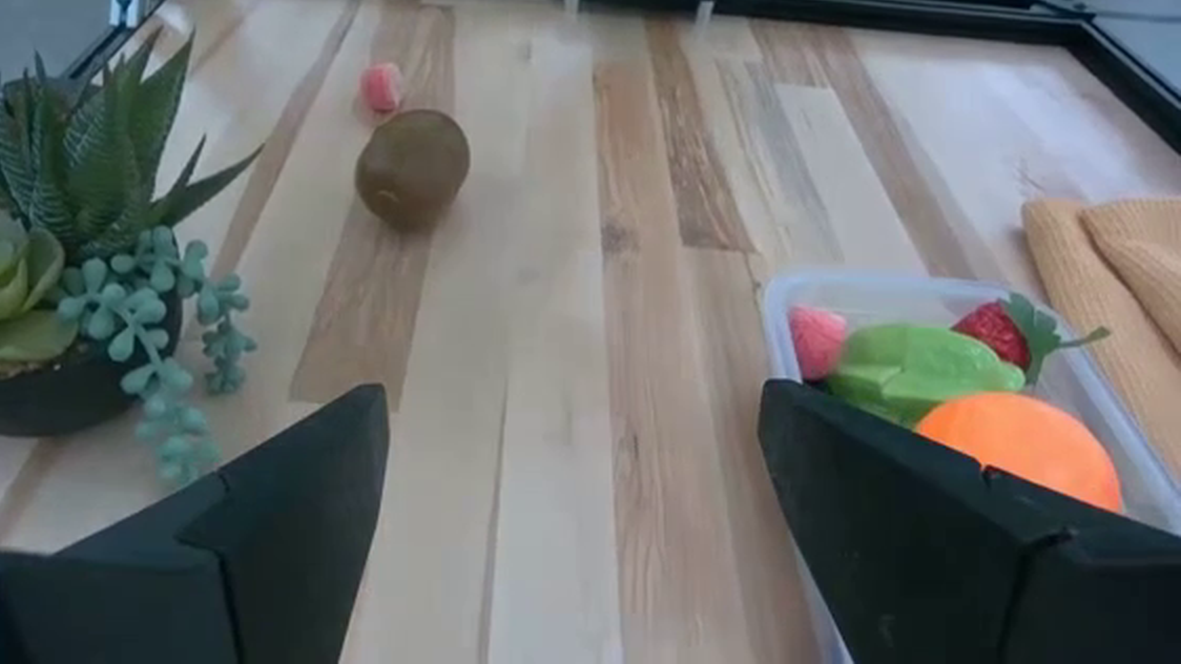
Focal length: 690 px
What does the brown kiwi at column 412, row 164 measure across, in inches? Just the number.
2.0
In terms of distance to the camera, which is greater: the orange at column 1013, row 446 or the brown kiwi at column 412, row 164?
brown kiwi
